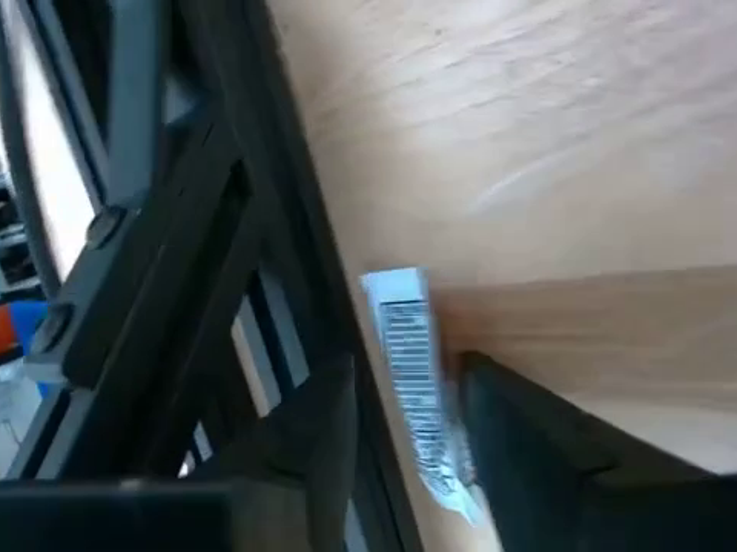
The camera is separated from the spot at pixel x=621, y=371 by 9 centimeters.
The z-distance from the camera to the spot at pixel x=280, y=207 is 11 centimeters.
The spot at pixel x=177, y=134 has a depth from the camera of 9 centimeters.
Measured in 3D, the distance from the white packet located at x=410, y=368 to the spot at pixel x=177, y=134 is 6 centimeters.
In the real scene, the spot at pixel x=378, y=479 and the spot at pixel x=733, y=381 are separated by 7 centimeters, point to point.
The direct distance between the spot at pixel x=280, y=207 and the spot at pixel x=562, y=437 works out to 7 centimeters.
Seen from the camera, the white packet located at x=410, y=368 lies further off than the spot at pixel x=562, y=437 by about 4 centimeters.
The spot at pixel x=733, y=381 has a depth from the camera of 8 centimeters.
